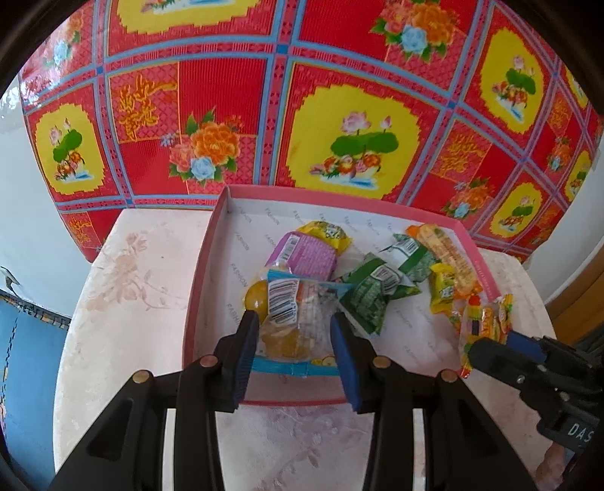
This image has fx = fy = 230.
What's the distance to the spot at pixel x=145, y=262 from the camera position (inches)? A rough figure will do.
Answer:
I'd estimate 6 in.
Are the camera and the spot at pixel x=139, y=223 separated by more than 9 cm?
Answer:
yes
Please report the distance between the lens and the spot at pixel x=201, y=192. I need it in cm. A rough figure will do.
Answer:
About 20 cm from the camera.
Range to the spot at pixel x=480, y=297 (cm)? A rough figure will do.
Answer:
Roughly 19 cm.
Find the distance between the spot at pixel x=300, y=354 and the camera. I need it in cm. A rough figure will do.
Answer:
Close to 11 cm.
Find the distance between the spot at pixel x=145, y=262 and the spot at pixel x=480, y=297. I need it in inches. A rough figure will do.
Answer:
About 13 in, straight-line.
